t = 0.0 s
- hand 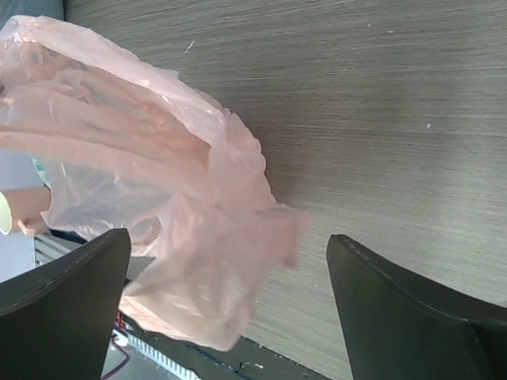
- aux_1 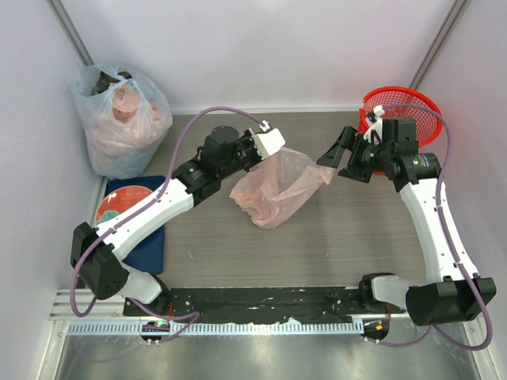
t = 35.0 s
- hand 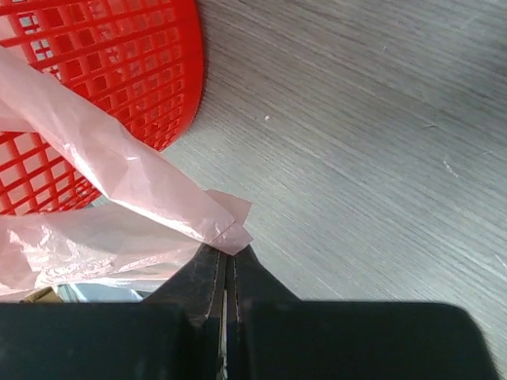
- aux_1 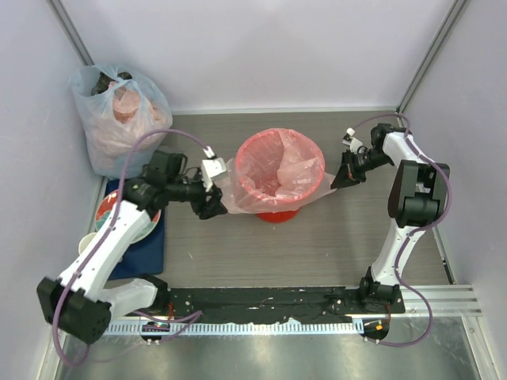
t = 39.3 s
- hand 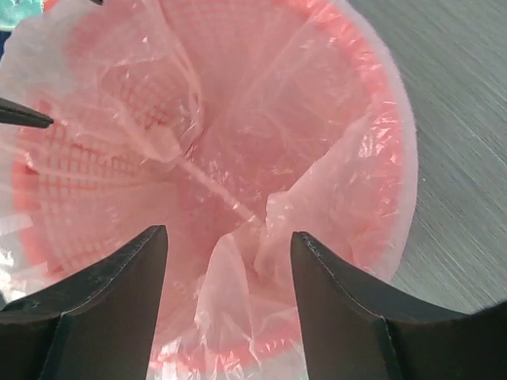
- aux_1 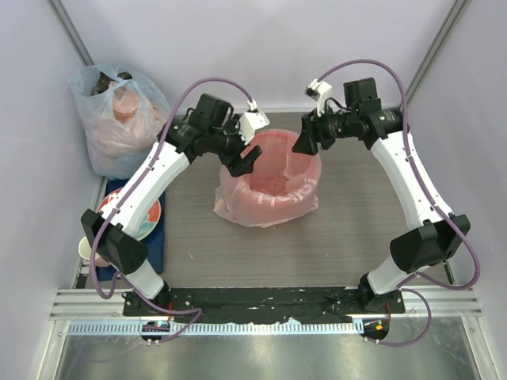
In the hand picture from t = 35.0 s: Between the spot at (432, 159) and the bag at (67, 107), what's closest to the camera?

the bag at (67, 107)

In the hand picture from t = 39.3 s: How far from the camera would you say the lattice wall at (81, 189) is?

~28.5 cm

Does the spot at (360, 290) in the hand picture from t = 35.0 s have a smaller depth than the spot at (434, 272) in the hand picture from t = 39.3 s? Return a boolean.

true

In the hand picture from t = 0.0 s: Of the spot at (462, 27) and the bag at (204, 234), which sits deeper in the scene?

the spot at (462, 27)

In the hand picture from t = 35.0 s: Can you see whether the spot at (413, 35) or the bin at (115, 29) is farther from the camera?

the bin at (115, 29)

